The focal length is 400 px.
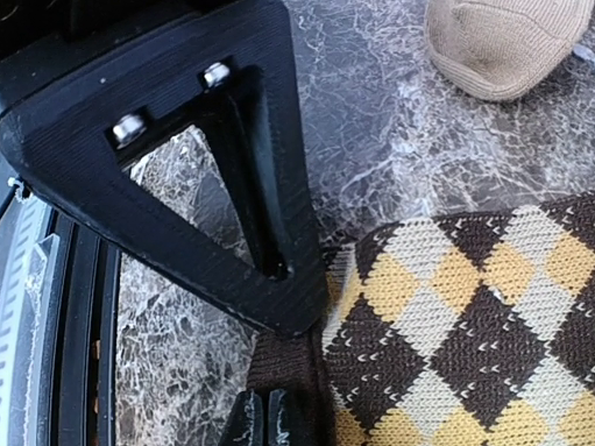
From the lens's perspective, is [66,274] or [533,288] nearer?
[533,288]

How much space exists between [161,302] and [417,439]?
103mm

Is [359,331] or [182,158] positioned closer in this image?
[359,331]

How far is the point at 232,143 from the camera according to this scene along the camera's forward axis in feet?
0.322

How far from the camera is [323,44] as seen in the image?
16.8cm

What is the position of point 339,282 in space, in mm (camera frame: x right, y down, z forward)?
(12, 17, 111)

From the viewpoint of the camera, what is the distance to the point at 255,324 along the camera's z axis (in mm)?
93

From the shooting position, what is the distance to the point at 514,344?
78 mm

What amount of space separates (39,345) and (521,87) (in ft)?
0.743

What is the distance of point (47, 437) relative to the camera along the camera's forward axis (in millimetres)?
138

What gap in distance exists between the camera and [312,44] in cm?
17.1

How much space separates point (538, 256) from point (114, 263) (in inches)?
6.43

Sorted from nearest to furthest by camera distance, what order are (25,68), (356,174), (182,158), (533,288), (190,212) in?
(25,68) < (533,288) < (356,174) < (190,212) < (182,158)

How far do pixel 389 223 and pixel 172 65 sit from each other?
0.244 feet

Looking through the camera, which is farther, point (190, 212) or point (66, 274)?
point (66, 274)

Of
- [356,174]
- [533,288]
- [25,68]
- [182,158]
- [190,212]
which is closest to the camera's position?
[25,68]

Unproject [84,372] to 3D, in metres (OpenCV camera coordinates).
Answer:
(-0.089, 0.065, 0.145)

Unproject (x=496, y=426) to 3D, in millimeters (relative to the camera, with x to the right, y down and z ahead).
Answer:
(44, 44, 72)

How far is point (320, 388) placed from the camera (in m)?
0.095

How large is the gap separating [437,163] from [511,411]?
73 millimetres

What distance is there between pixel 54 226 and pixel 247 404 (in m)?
0.195

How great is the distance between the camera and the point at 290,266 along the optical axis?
0.310ft

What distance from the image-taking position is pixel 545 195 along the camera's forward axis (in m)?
0.094
